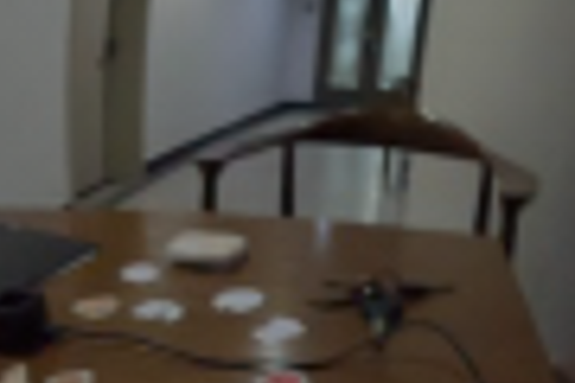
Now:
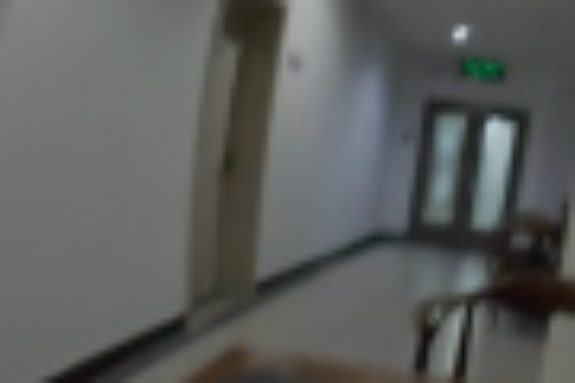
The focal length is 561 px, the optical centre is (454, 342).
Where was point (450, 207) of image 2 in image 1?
[355, 71]
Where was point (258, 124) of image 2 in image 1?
[138, 6]
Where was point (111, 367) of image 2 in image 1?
out of view
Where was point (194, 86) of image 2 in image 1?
out of view
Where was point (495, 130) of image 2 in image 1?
out of view
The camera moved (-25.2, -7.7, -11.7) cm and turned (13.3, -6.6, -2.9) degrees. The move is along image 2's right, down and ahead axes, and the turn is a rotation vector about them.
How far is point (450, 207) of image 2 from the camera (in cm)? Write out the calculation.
Match in image 1: (355, 71)
Lens distortion: too large to triangulate
Depth ≈ 663.4 cm
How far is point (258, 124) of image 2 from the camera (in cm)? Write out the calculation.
Match in image 1: (138, 6)
Lens distortion: too large to triangulate
Depth ≈ 324.7 cm
